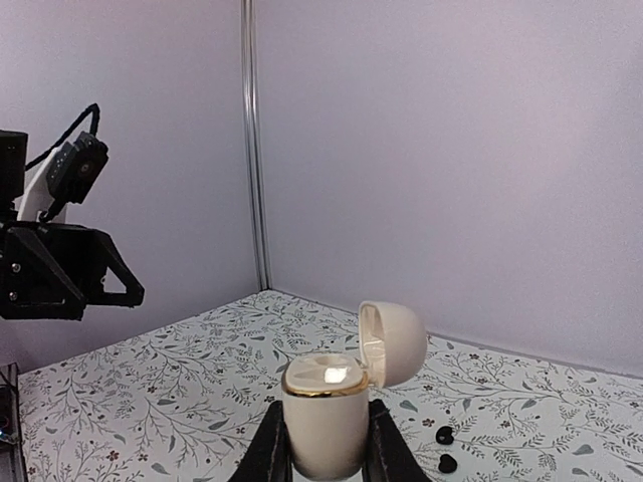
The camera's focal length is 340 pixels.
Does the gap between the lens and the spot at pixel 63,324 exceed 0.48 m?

Yes

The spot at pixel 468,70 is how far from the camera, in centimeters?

52.3 cm

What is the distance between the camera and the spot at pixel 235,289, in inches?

38.0 in

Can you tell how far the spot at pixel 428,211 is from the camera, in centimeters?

63.5 cm

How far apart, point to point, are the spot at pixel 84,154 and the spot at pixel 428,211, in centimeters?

57.3 cm

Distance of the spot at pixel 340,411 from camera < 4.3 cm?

No

